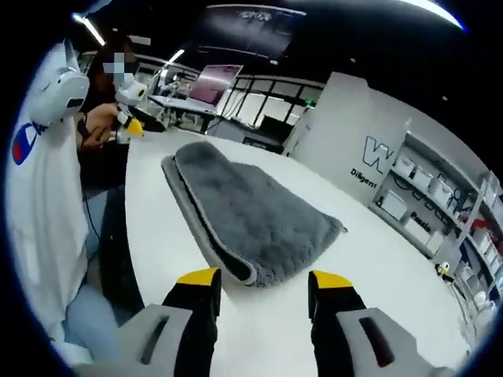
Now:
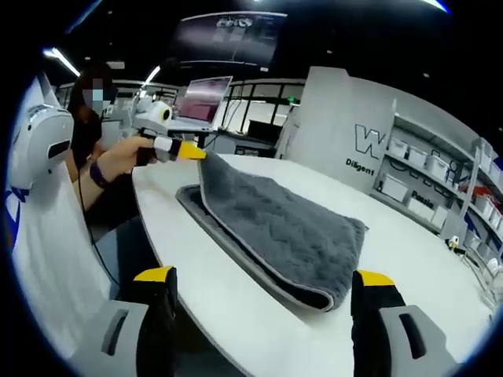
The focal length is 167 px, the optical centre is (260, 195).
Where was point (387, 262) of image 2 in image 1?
[357, 268]
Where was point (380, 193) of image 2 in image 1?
[379, 208]
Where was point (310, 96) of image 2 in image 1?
[327, 100]
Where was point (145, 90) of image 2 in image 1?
[167, 69]
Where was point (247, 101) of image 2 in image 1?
[265, 96]
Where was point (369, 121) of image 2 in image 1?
[380, 135]
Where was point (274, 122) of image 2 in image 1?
[287, 121]
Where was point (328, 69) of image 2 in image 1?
[349, 77]
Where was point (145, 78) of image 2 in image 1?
[168, 57]
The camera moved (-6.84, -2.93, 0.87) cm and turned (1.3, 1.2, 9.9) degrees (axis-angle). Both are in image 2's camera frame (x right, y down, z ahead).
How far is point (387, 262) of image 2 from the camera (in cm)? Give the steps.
Match in image 1: (357, 268)
Lens distortion: too large to triangulate
Depth by eye ≈ 27.2 cm
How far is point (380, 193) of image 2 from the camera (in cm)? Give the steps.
Match in image 1: (379, 208)
Lens distortion: too large to triangulate
Depth by eye ≈ 184.6 cm
